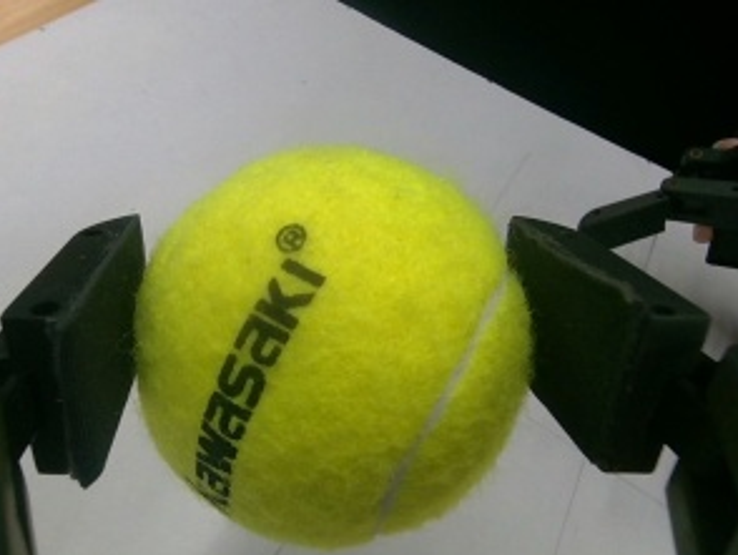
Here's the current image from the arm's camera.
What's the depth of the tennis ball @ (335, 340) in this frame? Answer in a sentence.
In this image, the depth of the tennis ball @ (335, 340) is roughly 6.1cm.

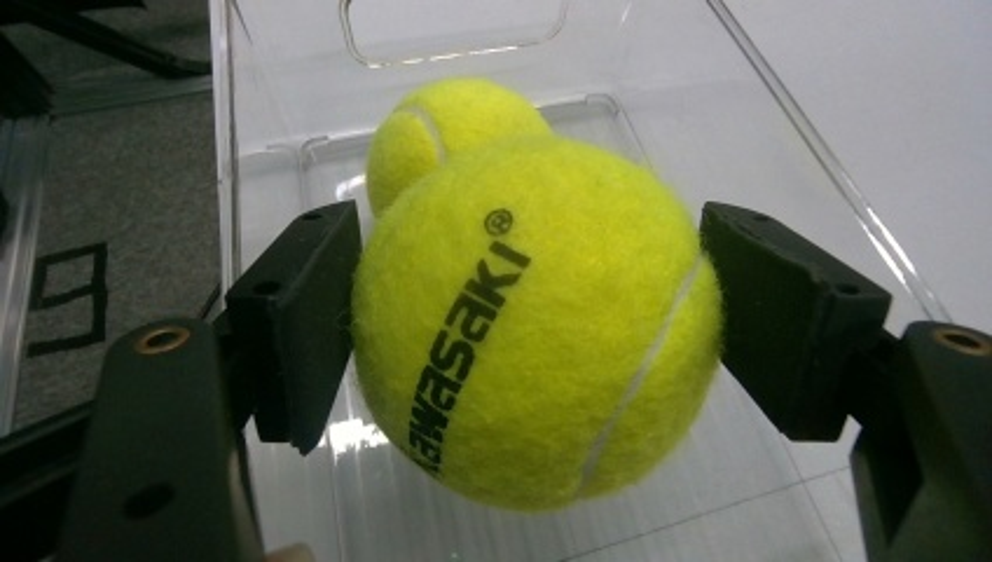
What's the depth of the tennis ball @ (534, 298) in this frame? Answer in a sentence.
In this image, the depth of the tennis ball @ (534, 298) is roughly 6.1cm.

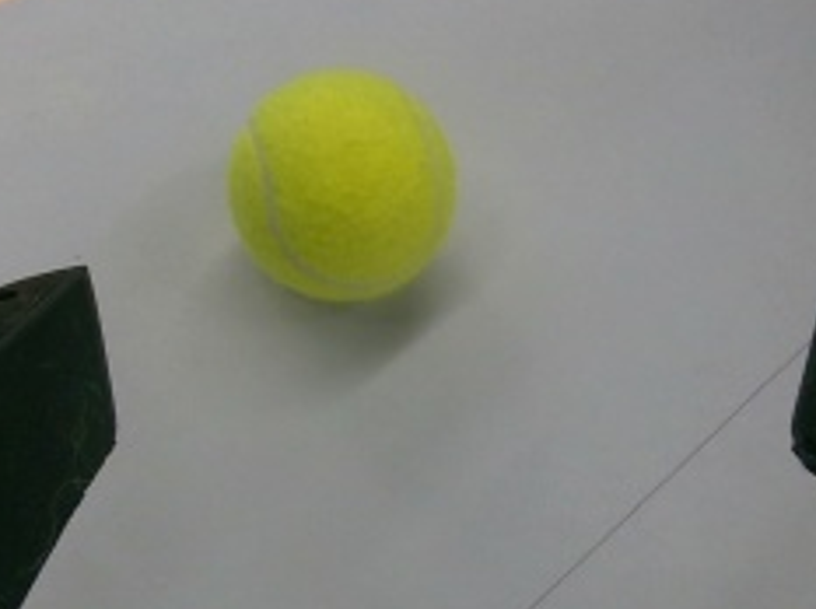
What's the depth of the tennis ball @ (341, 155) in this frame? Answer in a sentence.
In this image, the depth of the tennis ball @ (341, 155) is roughly 19.4cm.

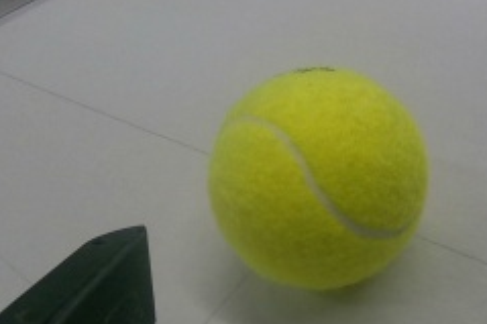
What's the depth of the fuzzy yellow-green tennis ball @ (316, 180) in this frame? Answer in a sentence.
In this image, the depth of the fuzzy yellow-green tennis ball @ (316, 180) is roughly 10.8cm.

